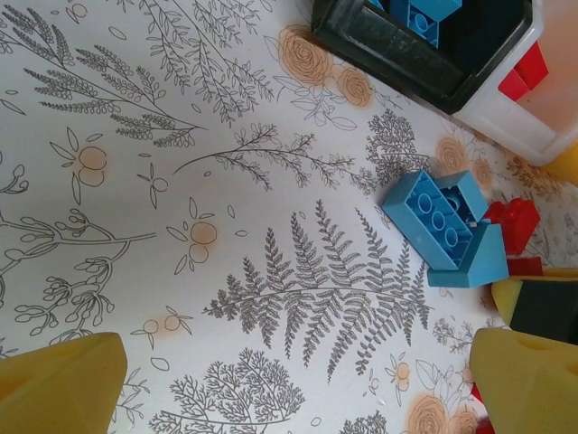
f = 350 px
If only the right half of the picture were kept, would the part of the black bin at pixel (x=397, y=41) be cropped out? No
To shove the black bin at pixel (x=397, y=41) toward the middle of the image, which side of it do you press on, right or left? Right
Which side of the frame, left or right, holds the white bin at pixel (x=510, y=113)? Right
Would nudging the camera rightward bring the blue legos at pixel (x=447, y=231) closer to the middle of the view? Yes
